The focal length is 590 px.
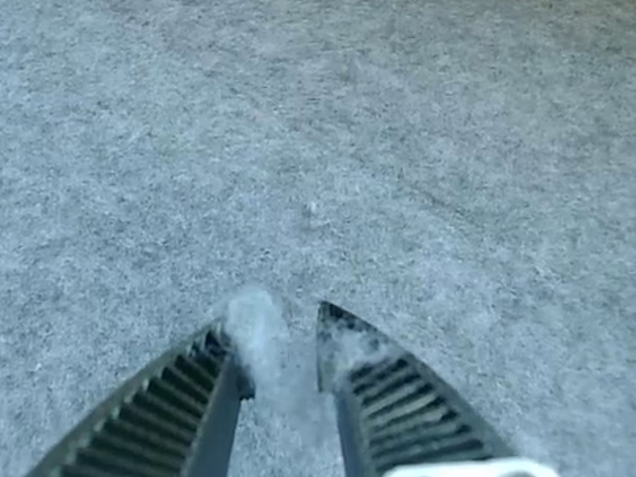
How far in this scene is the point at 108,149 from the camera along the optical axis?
25.4 centimetres

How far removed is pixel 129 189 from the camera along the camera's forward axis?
0.24 metres

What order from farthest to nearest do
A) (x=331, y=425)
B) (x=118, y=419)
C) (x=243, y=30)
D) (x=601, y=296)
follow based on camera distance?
(x=243, y=30)
(x=601, y=296)
(x=331, y=425)
(x=118, y=419)

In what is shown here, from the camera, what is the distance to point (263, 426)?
18.6cm

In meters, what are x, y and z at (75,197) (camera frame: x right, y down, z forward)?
(-0.099, -0.017, 0.239)

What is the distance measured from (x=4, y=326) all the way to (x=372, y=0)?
23.2 cm

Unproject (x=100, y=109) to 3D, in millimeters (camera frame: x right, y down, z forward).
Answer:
(-100, -59, 268)

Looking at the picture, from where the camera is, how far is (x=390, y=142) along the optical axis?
0.25 m

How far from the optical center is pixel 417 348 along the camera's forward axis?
0.658 ft

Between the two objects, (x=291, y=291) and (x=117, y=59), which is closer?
(x=291, y=291)

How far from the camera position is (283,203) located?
0.774ft

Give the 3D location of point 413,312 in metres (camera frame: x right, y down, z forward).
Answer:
(0.033, 0.025, 0.208)

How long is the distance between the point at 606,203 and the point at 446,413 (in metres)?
0.17

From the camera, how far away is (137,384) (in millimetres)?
104

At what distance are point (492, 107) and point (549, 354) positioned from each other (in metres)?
0.11

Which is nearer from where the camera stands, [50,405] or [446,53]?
[50,405]

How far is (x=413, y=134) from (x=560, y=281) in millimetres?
85

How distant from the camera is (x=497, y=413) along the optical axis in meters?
0.19

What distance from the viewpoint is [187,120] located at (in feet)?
0.86

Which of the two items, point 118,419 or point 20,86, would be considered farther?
point 20,86

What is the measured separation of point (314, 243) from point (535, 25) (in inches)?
6.50

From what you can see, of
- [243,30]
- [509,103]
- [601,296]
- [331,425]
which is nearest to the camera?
[331,425]

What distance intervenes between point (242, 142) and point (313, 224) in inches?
2.11
